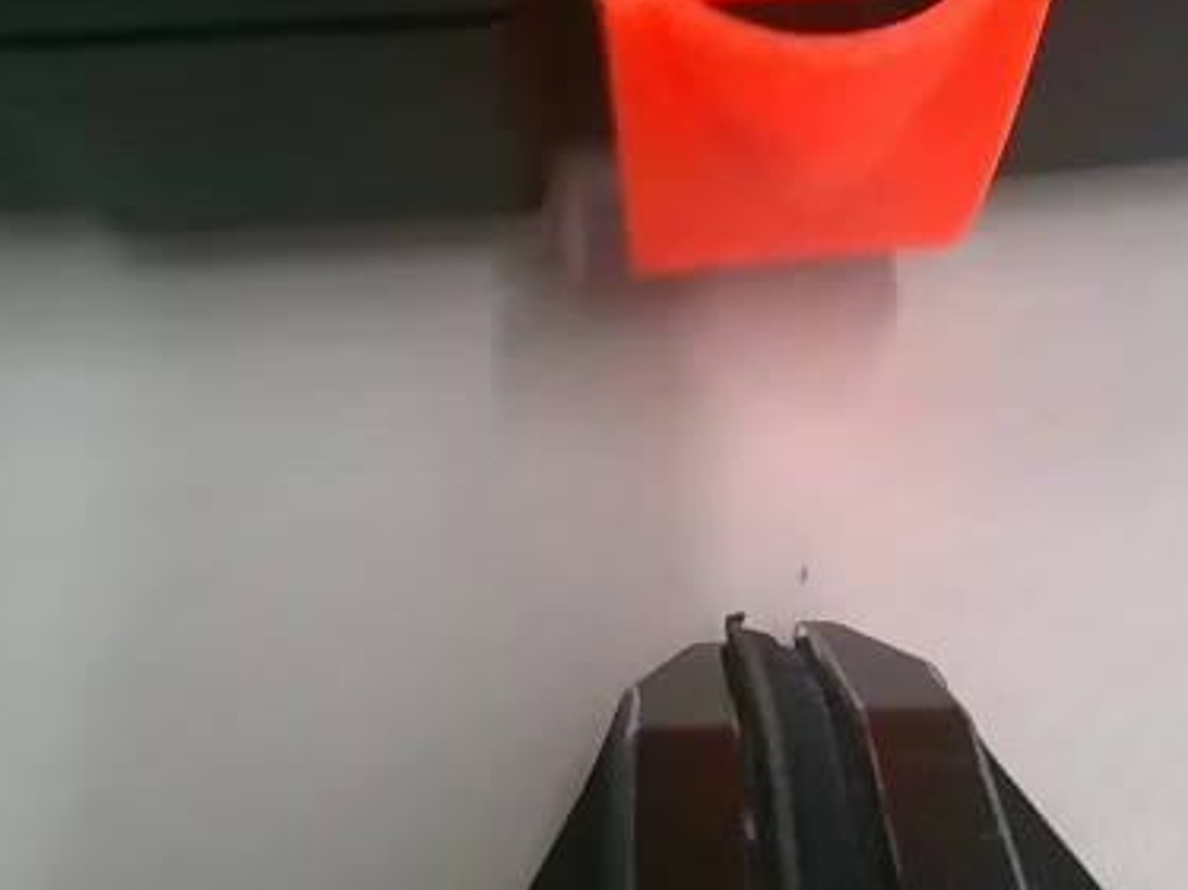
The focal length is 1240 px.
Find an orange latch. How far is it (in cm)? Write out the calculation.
Pixel: (768, 140)
Edges: (609, 51), (1044, 10)
Size in the image = √((1044 - 609)² + (51 - 10)²) = 437 px
True size ≈ 2.8 cm
Distance = focal length · true size / size in the image = 1240 · 2.8 / 437 = 7.9 cm
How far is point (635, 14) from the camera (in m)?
0.08
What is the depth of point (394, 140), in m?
0.10
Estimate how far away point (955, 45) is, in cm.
7.8
